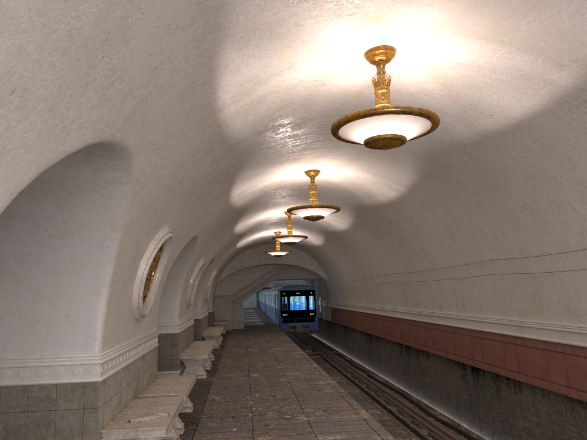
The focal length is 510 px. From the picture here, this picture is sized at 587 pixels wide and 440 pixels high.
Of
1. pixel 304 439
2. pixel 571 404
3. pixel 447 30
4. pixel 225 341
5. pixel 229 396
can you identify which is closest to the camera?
pixel 447 30

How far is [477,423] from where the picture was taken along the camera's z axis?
9477 millimetres

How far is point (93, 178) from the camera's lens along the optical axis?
4262 mm

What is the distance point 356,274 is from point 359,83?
12791mm

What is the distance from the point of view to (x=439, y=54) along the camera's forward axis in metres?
4.87

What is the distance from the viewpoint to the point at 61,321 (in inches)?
192

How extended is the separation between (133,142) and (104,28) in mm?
1387

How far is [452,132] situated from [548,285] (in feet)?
8.31

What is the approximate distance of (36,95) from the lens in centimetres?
237

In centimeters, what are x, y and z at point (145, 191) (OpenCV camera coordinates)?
(-141, -28, 485)

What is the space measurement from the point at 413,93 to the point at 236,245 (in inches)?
526

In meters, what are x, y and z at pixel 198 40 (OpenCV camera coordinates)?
(-0.64, -1.20, 3.40)

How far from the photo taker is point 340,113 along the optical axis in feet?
21.3

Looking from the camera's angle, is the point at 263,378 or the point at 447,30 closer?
the point at 447,30

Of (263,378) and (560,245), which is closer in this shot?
(560,245)

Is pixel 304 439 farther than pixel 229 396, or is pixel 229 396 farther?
pixel 229 396

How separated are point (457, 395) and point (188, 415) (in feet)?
18.7

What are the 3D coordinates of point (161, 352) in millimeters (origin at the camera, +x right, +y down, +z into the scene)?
(-2755, 2779, 10647)

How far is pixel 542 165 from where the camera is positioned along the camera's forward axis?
19.3ft

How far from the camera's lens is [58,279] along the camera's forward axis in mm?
4849

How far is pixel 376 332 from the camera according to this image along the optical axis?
16151 millimetres

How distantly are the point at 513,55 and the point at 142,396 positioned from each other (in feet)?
18.8

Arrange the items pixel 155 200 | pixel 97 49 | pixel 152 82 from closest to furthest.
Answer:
1. pixel 97 49
2. pixel 152 82
3. pixel 155 200
